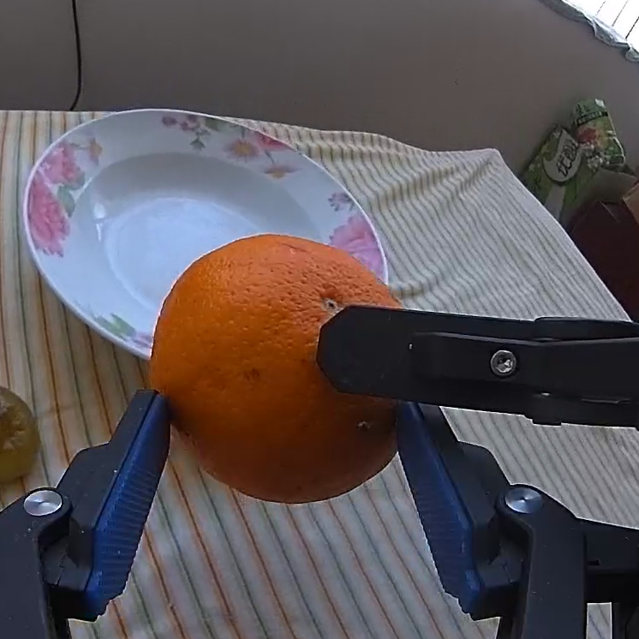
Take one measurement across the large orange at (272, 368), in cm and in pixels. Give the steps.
True span ≈ 6.5 cm
Endpoints: (270, 501), (276, 234)
Span in the image = sqrt((276 - 270)^2 + (501 - 234)^2) = 267 px
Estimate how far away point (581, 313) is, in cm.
35.9
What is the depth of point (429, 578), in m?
0.18
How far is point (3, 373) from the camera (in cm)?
18.2
